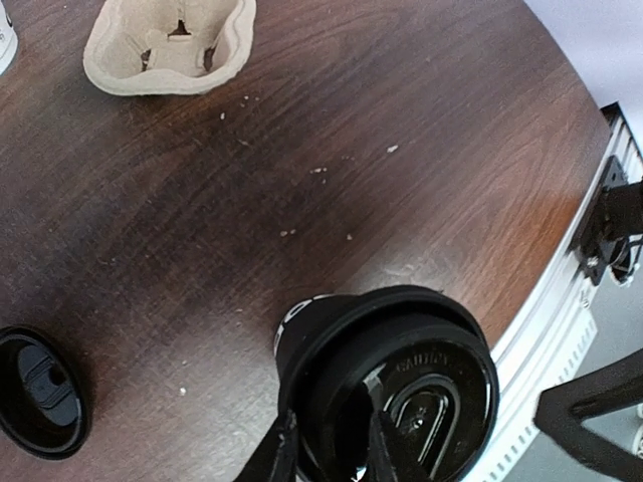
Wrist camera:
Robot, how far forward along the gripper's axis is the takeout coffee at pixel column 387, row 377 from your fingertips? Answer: about 0.6 centimeters
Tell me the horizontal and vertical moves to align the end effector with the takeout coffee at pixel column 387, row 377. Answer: 1.5 centimeters right and 1.5 centimeters up
